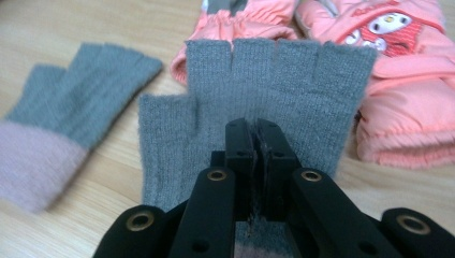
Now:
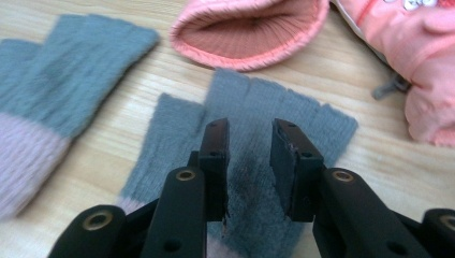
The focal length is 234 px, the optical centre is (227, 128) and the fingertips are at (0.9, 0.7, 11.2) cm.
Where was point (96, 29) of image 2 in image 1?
[111, 57]
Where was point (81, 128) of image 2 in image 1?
[97, 141]
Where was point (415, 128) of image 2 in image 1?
[360, 151]
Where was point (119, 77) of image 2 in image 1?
[129, 100]
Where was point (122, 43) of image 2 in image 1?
[132, 70]
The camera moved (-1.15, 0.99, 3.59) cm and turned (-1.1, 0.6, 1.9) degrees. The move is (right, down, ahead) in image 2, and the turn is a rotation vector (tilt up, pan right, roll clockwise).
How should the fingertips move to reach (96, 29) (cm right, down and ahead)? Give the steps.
In image 1: (111, 57)
Lens distortion: small
With the camera's turn undone = (111, 57) rotated by (1.1, -0.6, -1.9) degrees = (105, 56)
Parallax in y = 56 - 29 = 27 px
Pixels from centre = 56 - 128 = -72 px
Depth = (focal length * move down - pixels from centre * move ahead) / parallax = (234 * 0.99 - (-72) * 3.59) / 27 = (231.66 - (-258.48)) / 27 = 490.14 / 27 = 18.2 cm
Right of the camera = (x - centre x) * depth / focal length = (96 - 227) * 18.2 / 234 = -10.2 cm
Down from the camera = (y - centre y) * depth / focal length = (29 - 128) * 18.2 / 234 = -7.7 cm
From the fingertips = (right, down, depth) - fingertips = (-10.2, -7.7, 18.2) - (0.9, 0.7, 11.2) = (-11.1, -8.4, 7.0) cm
Would the fingertips close on that exact spot? no
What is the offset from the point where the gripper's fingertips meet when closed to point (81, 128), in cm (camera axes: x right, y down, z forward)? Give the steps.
In image 1: (97, 141)
Lens distortion: small, but the point shifts too little to triangulate reliably
Depth by eye ≈ 14.3 cm
Right of the camera = (x - centre x) * depth / focal length = (81 - 227) * 14.3 / 234 = -8.9 cm
Down from the camera = (y - centre y) * depth / focal length = (128 - 128) * 14.3 / 234 = 0.0 cm
From the fingertips = (right, down, depth) - fingertips = (-8.9, 0.0, 14.3) - (0.9, 0.7, 11.2) = (-9.8, -0.7, 3.1) cm
Would the fingertips close on that exact spot? no
